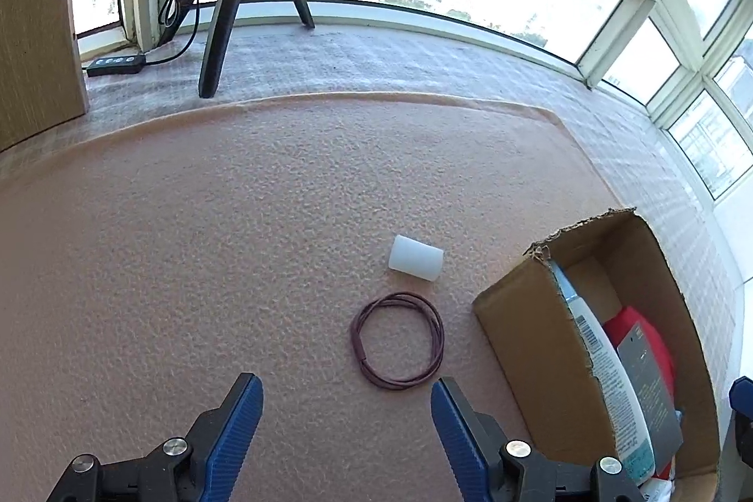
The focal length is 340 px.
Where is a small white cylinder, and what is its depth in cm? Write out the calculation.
Position in the image: (416, 259)
Endpoints: (391, 250), (441, 266)
Apparent size = sqrt((441 - 391)^2 + (266 - 250)^2) = 52 px
Actual size ≈ 3.0 cm
Distance = focal length * actual size / apparent size = 340 * 3.0 / 52 = 19.6 cm
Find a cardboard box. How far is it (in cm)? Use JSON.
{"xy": [612, 256], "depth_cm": 22.2}
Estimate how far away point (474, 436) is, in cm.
8.0
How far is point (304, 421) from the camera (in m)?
0.14
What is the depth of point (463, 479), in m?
0.08
